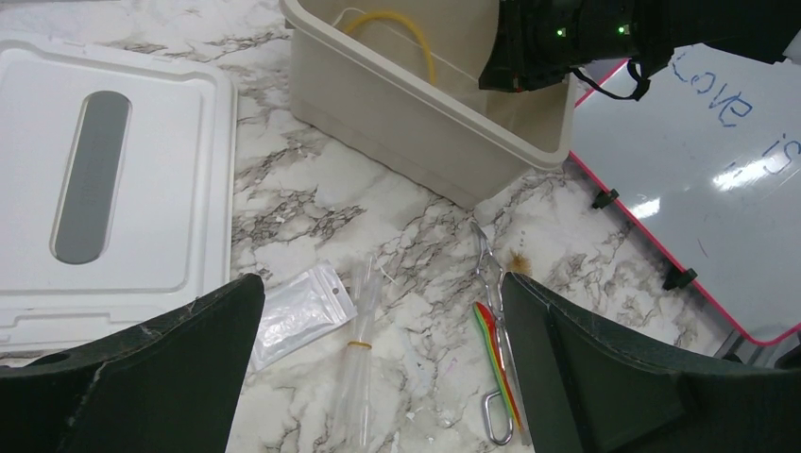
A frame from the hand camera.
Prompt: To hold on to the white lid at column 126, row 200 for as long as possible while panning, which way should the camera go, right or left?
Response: Left.

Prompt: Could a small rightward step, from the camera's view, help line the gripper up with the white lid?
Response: No.

